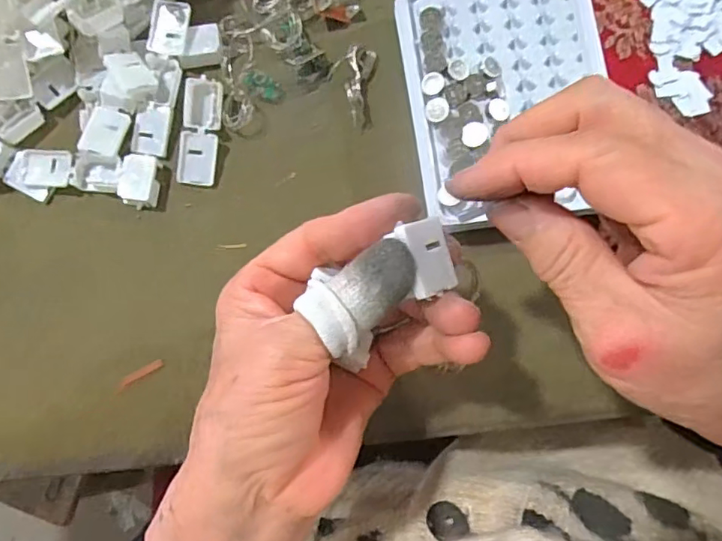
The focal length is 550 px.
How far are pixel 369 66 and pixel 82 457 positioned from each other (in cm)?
25.4

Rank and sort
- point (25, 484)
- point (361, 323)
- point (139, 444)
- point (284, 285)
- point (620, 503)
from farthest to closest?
point (25, 484)
point (620, 503)
point (139, 444)
point (284, 285)
point (361, 323)

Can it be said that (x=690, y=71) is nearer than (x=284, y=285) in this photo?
No

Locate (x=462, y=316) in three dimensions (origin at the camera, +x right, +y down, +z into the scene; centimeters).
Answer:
(3.4, 1.6, 19.6)

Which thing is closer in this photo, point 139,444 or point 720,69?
point 139,444

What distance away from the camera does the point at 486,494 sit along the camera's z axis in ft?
0.942

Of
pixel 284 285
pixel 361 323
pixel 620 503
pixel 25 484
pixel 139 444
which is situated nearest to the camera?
pixel 361 323

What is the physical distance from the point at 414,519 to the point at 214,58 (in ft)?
0.860

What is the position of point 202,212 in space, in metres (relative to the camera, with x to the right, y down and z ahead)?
(-0.086, -0.031, 0.288)

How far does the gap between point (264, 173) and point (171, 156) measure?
0.052 m

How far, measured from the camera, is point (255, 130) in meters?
0.299

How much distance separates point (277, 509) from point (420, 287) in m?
0.094

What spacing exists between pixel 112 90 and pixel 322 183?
12.0cm

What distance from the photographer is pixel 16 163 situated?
0.283 metres

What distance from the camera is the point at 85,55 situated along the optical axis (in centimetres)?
29.0

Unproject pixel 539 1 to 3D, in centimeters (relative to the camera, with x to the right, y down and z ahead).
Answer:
(9.0, -13.7, 29.1)

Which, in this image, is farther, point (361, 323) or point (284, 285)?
point (284, 285)

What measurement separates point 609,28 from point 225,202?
0.715 ft

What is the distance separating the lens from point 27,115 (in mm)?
290

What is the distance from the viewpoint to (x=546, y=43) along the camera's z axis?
29.0cm

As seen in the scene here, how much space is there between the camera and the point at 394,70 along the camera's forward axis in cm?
30.4

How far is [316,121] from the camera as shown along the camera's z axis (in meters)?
0.301

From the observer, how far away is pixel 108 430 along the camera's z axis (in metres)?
0.271
